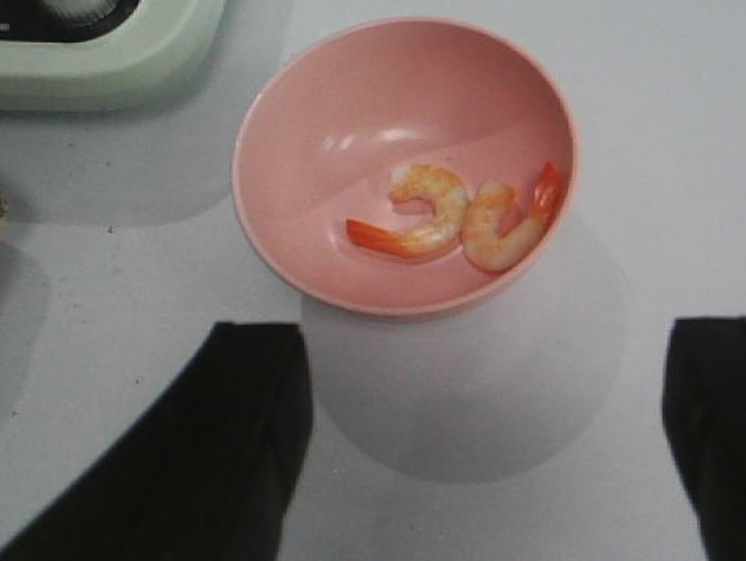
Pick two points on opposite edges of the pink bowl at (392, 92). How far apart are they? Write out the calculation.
True span ≈ 12.6 cm
Opposite edges: (375, 313), (434, 20)
Span in the image = √((434 - 375)² + (313 - 20)²) = 299 px
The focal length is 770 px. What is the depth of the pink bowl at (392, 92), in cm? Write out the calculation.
Depth = focal length × true span / span in the image = 770 × 12.6 / 299 = 32.4 cm
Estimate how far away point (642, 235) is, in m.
0.34
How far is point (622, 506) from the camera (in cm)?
29.1
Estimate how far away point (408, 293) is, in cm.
32.4
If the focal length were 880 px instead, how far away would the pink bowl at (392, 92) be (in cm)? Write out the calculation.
Depth = focal length × true span / span in the image = 880 × 12.6 / 299 = 37.1 cm
